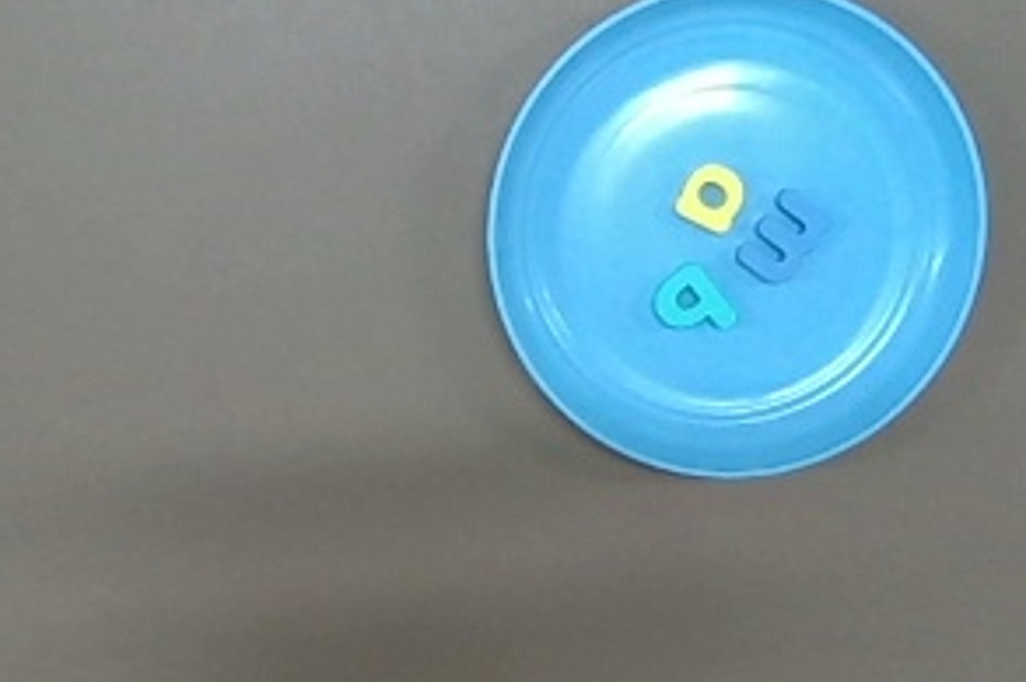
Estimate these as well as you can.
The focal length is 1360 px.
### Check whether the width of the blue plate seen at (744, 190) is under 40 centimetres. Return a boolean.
true

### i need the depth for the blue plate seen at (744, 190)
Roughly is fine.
Its depth is about 55 centimetres.

